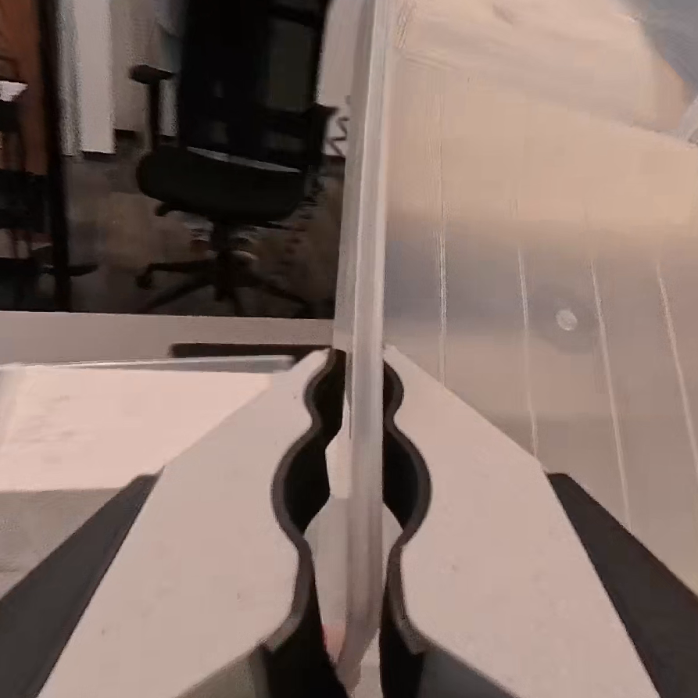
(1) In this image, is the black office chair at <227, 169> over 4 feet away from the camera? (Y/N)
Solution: Y
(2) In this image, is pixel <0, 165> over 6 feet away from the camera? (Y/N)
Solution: Y
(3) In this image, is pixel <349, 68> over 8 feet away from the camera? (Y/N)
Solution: Y
